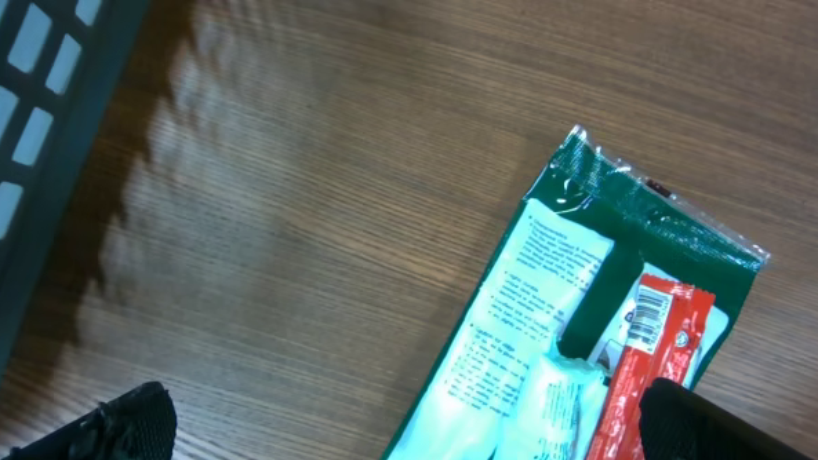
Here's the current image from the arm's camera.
Would moving the red packet located at (665, 331) left or right bring it to the horizontal centre of the image?
[1] right
[2] left
-> [2]
camera fixed. does the green pack located at (604, 227) move left or right to get centred horizontally?
[1] right
[2] left
-> [2]
Does 3.4 inches of forward motion undershoot the green pack located at (604, 227), in terms of where the gripper's fingertips end up?
[1] No
[2] Yes
-> [2]
